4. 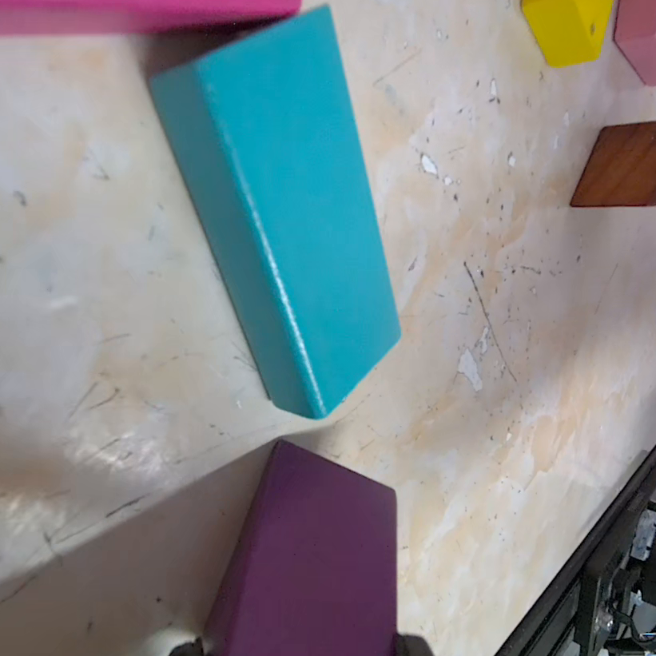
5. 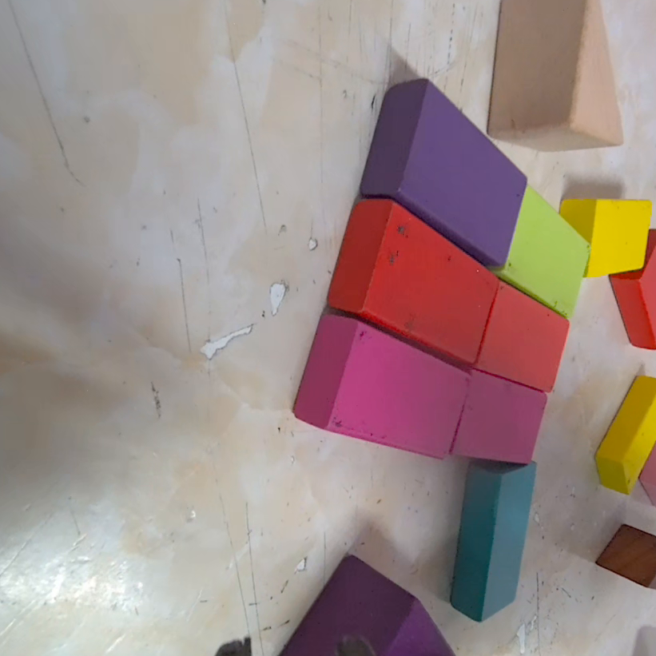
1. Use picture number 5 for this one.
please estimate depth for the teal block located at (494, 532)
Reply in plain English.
Along the camera's viewing axis, the teal block located at (494, 532) is 21.3 cm out.
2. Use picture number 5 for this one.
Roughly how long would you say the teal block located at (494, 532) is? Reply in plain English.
The true length of the teal block located at (494, 532), not its pixel size, is 6.3 cm.
